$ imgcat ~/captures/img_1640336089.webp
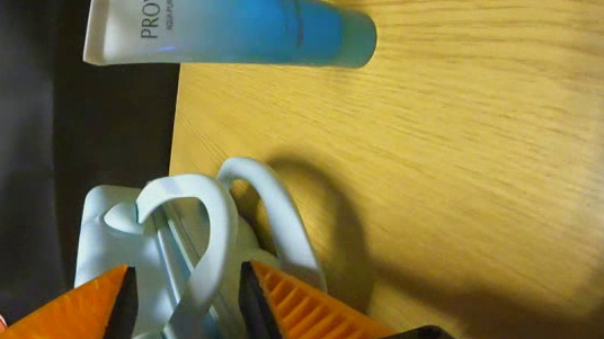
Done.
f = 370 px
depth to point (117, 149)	0.447 meters
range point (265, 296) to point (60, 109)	0.424 meters
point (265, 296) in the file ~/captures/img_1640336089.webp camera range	0.119 meters
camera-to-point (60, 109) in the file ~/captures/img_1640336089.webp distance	0.383 meters
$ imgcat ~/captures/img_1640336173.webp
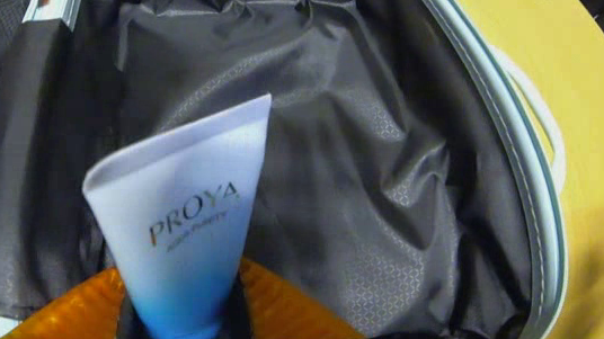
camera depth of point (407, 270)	0.177 meters
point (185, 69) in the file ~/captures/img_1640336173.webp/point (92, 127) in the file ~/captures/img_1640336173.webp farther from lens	Point (185, 69) in the file ~/captures/img_1640336173.webp
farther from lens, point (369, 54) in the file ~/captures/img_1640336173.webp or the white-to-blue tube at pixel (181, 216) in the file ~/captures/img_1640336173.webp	Point (369, 54) in the file ~/captures/img_1640336173.webp
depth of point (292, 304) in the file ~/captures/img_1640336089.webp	0.116 meters
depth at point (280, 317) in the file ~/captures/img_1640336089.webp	0.108 meters
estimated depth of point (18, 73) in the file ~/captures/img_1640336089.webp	0.334 meters
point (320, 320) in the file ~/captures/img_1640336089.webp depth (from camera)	0.108 meters
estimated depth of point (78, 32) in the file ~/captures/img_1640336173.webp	0.139 meters
